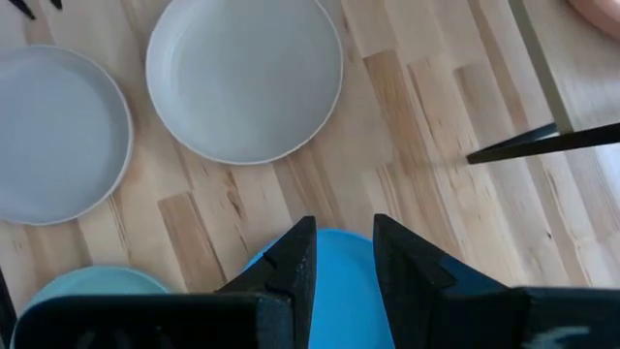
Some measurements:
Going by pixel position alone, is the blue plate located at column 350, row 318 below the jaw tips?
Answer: Yes
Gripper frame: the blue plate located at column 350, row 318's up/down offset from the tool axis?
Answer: Down by 204 millimetres
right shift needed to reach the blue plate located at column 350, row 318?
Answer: Yes
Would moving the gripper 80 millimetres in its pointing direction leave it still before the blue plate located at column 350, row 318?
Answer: Yes
